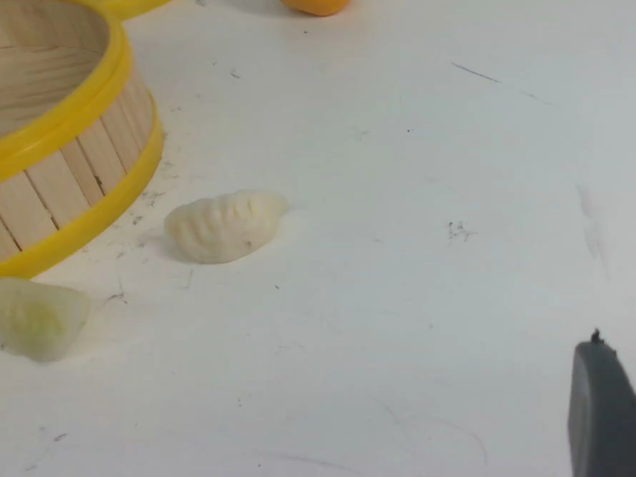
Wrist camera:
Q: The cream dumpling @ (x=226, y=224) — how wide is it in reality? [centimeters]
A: roughly 3.2 centimeters
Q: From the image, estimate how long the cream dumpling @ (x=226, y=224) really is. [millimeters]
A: roughly 55 millimeters
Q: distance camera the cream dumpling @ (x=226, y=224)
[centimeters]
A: roughly 30.7 centimeters
